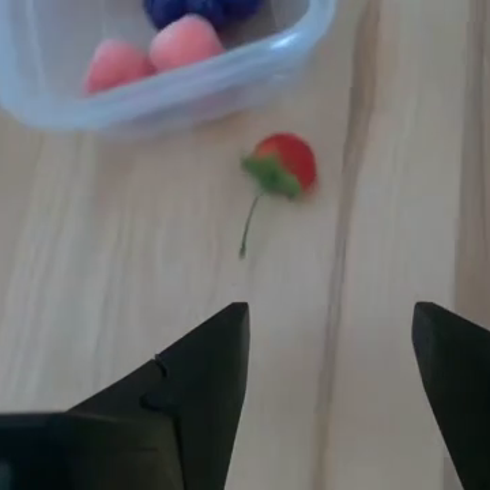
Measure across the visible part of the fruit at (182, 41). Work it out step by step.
Actual size ≈ 2.7 cm
Endpoints: (150, 54), (214, 30)
Size in pixels = sqrt((214 - 150)^2 + (54 - 30)^2) = 68 px
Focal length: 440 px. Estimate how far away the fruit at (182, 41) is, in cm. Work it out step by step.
Distance = focal length * actual size / size in pixels = 440 * 2.7 / 68 = 17.5 cm
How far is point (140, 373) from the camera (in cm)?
6.9
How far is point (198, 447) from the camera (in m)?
0.068
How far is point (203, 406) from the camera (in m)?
0.070
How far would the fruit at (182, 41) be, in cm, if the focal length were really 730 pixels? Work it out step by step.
Distance = focal length * actual size / size in pixels = 730 * 2.7 / 68 = 29.0 cm
